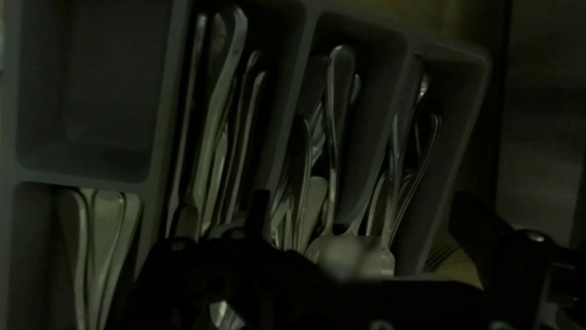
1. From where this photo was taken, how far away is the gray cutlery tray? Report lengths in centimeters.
Approx. 19.6 cm.
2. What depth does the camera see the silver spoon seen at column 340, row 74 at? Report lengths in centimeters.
Approx. 21.7 cm.
